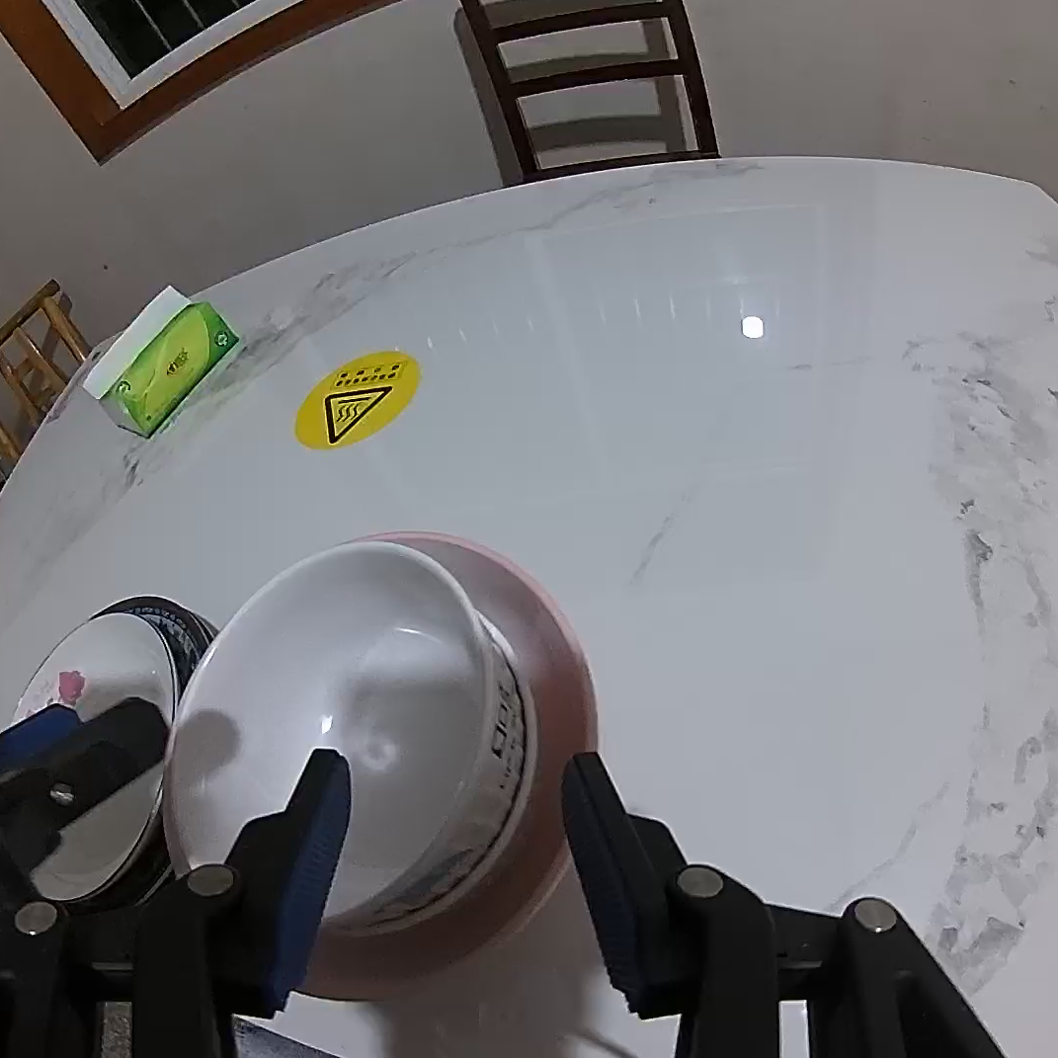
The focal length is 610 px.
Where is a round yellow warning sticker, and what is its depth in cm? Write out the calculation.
Pixel: (362, 394)
Endpoints: (298, 439), (415, 361)
Apparent span = √((415 - 298)² + (439 - 361)²) = 141 px
Actual span ≈ 9.8 cm
Distance = focal length · actual span / apparent span = 610 · 9.8 / 141 = 42.4 cm
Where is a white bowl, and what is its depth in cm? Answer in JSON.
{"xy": [362, 653], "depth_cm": 20.8}
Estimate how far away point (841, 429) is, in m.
0.254
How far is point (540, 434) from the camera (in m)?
0.323
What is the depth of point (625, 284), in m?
0.370
